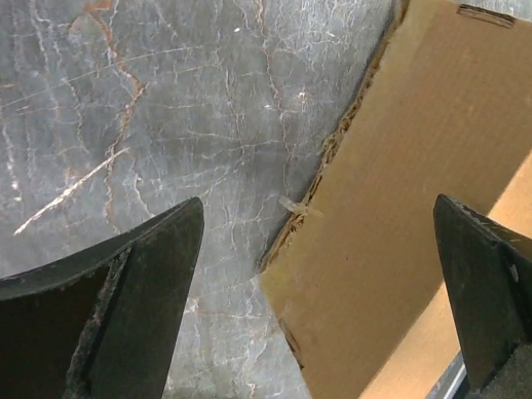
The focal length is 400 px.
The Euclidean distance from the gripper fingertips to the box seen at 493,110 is 7.3 cm.
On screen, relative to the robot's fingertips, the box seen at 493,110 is higher.
